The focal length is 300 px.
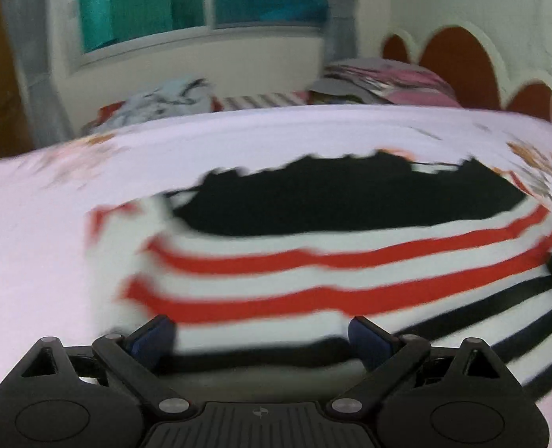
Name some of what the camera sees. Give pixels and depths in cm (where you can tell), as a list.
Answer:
- scalloped headboard (458, 68): 118.5 cm
- striped shirt (300, 285): 18.5 cm
- window (198, 8)

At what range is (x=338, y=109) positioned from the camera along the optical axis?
50.6cm

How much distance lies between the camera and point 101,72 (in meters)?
1.357

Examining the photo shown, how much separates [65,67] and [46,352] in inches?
76.12

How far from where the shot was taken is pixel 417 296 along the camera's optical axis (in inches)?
6.92

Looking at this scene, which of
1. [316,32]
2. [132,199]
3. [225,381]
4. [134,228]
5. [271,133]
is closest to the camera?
[225,381]

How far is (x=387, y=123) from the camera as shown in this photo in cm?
46.5

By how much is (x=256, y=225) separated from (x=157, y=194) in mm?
110

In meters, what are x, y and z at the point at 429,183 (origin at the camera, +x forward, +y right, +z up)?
(0.302, 0.173, 0.049)

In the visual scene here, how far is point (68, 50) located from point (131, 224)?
1.801 meters

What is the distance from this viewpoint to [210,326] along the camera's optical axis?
15.8cm

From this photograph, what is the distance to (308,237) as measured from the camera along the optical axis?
226mm

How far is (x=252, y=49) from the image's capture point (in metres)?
1.590

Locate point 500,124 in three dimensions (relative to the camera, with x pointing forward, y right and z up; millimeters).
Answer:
(563, 571, 270)

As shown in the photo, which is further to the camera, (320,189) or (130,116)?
(130,116)

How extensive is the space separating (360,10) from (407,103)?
115.7cm

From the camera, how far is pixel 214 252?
8.22 inches

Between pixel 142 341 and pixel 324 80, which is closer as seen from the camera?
pixel 142 341
